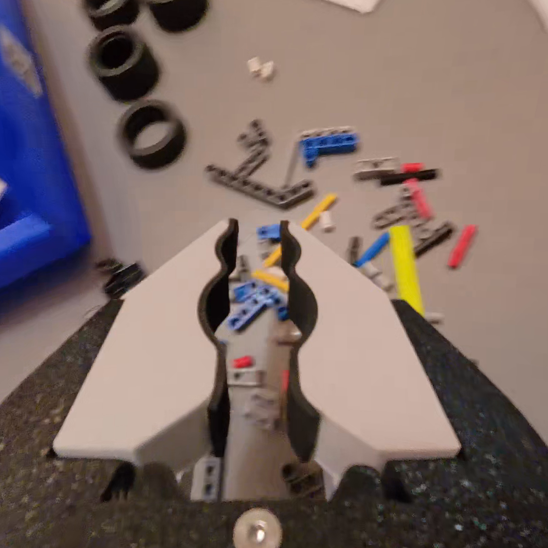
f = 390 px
Distance of the dark grey angled beam @ (257, 189) from the lens in cm? 22.6 centimeters
Can you tell how much farther the camera is from the blue beam @ (329, 145) than from the spot at pixel (150, 348) in cm? 14.0 centimeters
What distance is the yellow axle @ (405, 269) from the camera at in cm? 19.6 centimeters
Which of the spot at pixel (213, 224) and the spot at pixel (43, 432) is at the greater distance from the camera? The spot at pixel (213, 224)
Range to the spot at pixel (475, 145) in cm? 21.6 centimeters
Give the 3D distance separating the spot at pixel (475, 145) and the blue beam @ (329, 145). [cm] 7.8 centimeters
closer one? the spot at pixel (55, 115) / the spot at pixel (314, 445) The spot at pixel (314, 445)
